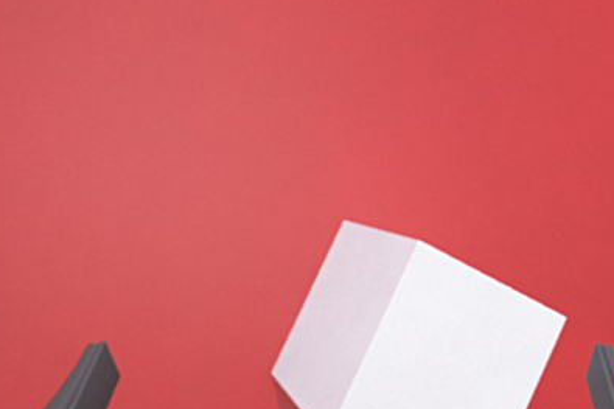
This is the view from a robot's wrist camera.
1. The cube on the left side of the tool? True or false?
false
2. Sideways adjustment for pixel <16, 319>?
left: 8.5 cm
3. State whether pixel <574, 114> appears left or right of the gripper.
right
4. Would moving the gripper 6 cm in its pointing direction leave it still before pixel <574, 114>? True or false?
true
